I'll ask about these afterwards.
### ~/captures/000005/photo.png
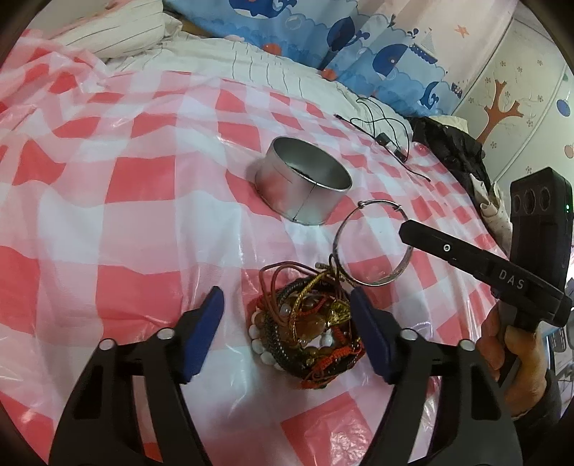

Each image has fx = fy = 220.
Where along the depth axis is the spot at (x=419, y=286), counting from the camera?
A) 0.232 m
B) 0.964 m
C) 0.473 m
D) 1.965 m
A
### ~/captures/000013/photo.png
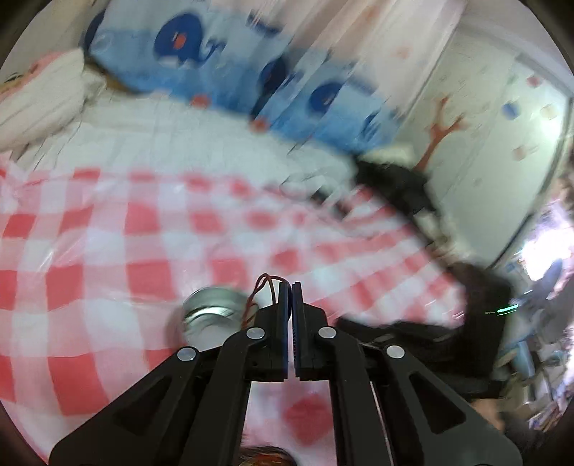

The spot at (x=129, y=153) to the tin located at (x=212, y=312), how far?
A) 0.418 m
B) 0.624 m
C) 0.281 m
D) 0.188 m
A
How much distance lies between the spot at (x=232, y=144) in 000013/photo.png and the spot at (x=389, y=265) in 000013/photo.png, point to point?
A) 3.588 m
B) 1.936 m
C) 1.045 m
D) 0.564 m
D
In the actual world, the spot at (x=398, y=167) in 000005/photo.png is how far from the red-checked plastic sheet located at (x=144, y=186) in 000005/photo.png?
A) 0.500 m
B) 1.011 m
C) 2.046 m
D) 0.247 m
A
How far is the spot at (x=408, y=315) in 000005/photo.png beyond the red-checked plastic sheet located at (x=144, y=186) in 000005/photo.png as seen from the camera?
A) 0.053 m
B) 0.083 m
A
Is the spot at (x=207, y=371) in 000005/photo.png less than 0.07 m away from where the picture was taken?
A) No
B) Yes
A
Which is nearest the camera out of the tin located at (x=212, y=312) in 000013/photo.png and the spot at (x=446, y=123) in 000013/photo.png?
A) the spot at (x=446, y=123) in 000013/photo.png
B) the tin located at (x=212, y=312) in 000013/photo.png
B
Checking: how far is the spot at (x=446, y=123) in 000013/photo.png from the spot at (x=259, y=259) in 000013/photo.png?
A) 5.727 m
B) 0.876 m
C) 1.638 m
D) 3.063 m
C
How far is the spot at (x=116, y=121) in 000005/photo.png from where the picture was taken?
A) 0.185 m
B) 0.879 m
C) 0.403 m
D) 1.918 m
A
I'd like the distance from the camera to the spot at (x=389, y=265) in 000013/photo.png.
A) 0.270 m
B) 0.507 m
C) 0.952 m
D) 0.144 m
B
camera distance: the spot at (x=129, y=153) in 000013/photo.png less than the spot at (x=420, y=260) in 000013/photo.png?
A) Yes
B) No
A
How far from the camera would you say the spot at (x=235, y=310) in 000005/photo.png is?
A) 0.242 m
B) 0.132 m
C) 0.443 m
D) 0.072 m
B
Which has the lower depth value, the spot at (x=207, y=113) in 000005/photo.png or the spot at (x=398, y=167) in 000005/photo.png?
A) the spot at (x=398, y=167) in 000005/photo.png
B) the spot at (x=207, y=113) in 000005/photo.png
B
